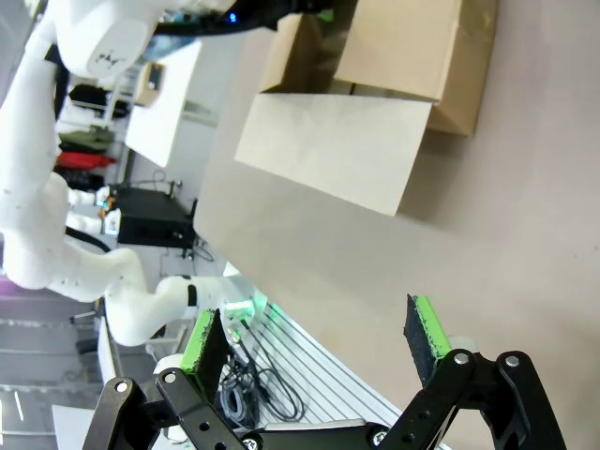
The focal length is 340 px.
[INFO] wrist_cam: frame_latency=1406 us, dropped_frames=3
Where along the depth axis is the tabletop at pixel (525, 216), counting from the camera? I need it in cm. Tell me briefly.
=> Estimated at 32.2 centimeters.
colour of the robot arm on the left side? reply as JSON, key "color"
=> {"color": "white"}
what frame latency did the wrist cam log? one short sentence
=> The logged frame latency was 1406 us.
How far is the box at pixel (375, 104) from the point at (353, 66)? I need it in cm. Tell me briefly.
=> Just about 7.3 centimeters.
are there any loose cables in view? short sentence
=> Yes, there are loose cables near the base of the robot arm.
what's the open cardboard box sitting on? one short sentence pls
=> The cardboard box is on the beige tabletop.
